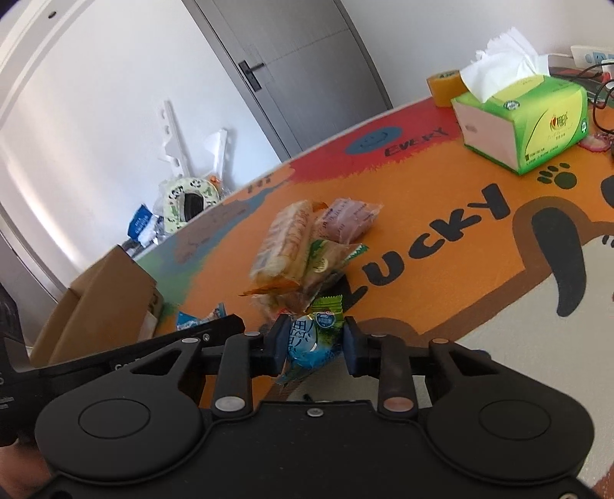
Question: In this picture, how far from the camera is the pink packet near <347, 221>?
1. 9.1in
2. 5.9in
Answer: 1. 9.1in

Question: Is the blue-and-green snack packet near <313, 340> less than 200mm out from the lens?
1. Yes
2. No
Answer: 1. Yes

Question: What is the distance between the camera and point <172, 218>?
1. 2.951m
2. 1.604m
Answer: 2. 1.604m

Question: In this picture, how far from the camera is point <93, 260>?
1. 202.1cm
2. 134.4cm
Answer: 1. 202.1cm

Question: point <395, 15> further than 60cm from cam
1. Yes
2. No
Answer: 1. Yes

